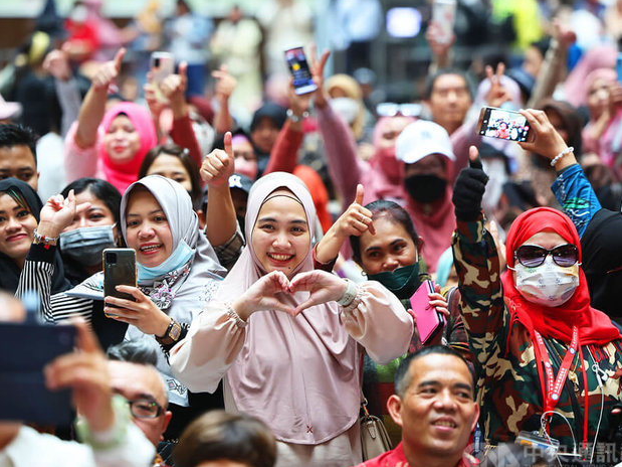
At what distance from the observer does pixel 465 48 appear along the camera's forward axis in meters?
25.5

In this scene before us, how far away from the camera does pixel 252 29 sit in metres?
26.8

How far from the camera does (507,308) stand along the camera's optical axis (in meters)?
8.20

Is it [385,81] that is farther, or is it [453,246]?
[385,81]

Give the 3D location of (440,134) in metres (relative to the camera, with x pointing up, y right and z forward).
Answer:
(0.51, 0.67, 11.61)

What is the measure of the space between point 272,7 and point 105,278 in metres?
19.8

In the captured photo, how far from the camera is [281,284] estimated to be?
7.68m

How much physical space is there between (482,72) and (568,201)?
11.3 m

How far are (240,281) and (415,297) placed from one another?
664 millimetres

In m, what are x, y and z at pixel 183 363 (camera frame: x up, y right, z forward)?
(-0.45, -0.44, 7.78)

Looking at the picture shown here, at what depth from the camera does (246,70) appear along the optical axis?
86.9 ft

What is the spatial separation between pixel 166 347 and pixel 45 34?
13.1 meters

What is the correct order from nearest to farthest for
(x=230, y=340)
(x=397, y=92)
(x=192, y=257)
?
(x=230, y=340) → (x=192, y=257) → (x=397, y=92)

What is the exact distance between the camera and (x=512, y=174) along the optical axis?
45.1 feet

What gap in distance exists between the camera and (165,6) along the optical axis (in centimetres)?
3086

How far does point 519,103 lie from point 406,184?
3.84m

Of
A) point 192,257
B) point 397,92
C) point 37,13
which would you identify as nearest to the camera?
point 192,257

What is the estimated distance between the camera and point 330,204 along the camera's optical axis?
1453 centimetres

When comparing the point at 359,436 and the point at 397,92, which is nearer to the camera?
the point at 359,436

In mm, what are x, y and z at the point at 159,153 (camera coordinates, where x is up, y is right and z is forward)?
(390, -741, 10902)

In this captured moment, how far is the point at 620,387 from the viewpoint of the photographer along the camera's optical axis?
8.03 metres

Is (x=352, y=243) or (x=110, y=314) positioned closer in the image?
(x=110, y=314)

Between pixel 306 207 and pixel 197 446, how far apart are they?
7.79 ft
